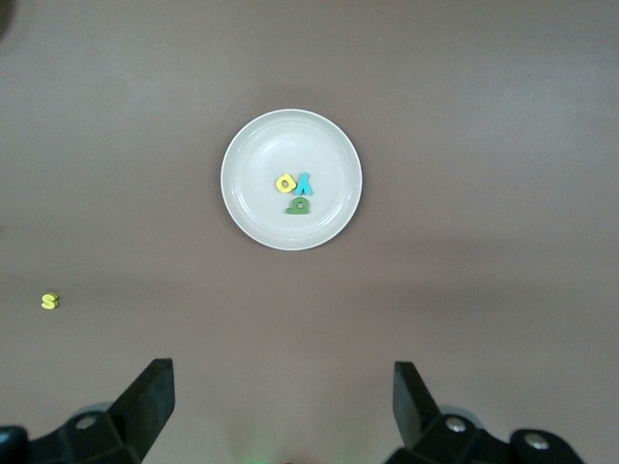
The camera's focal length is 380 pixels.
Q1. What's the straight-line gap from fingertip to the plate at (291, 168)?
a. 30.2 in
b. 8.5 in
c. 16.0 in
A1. c.

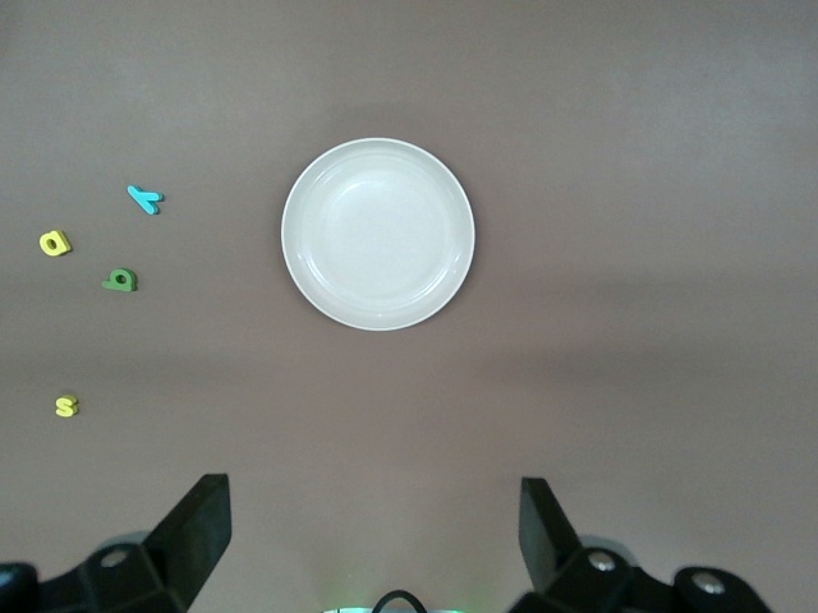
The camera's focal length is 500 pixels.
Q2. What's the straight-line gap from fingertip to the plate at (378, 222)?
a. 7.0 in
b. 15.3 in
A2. b.

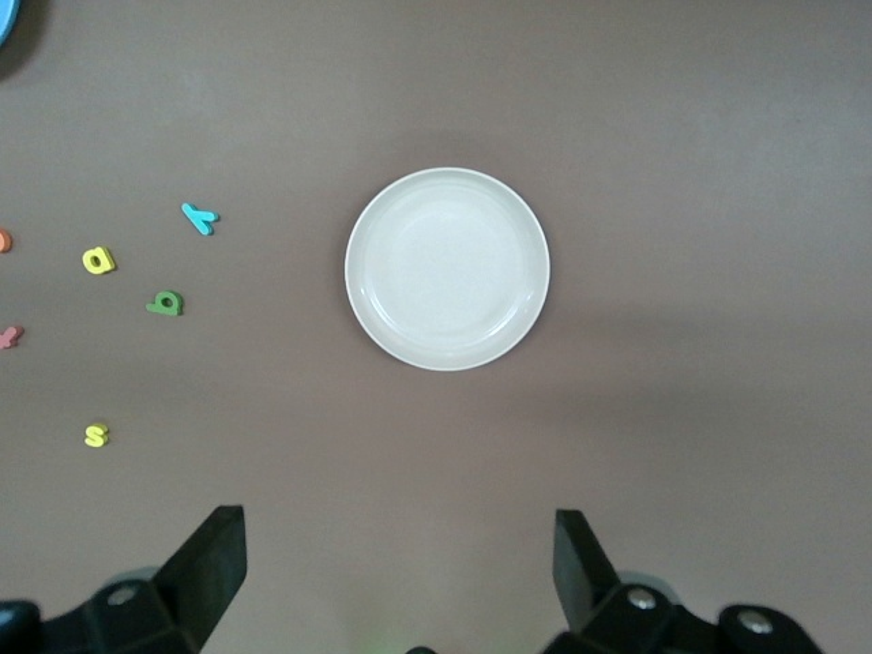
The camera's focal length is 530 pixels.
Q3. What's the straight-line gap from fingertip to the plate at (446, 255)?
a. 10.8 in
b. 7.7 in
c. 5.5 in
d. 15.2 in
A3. d.

